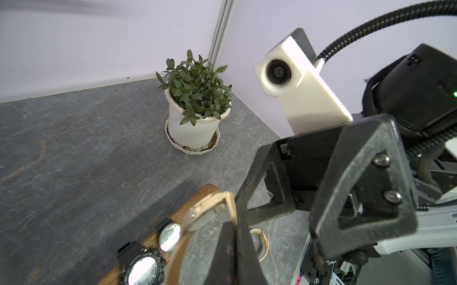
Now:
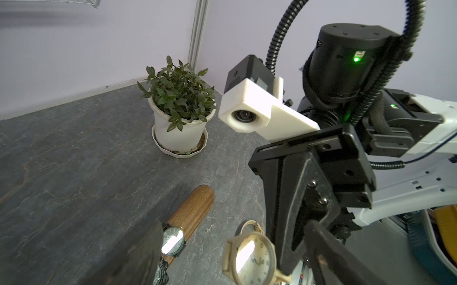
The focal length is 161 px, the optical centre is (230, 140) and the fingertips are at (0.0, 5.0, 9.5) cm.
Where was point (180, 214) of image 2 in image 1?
[183, 211]
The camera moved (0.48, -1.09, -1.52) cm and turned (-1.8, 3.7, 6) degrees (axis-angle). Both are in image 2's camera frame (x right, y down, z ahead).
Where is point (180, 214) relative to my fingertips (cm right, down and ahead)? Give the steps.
Match in image 1: (183, 211)
Lens distortion: small
Corrected for the turn = (183, 211) rotated by (1.8, -3.7, -6) degrees = (180, 211)
Shift in y = 211 − 214 = -3 px, too small to triangulate
Depth by eye ≈ 29.7 cm
Right of the camera ≈ -9.3 cm
Down from the camera ≈ 12.8 cm
From the fingertips = (right, down, depth) − fingertips = (-9.3, 12.8, 29.7) − (0.0, 5.0, 9.5) = (-9.3, 7.8, 20.2) cm
Between the fingers? no
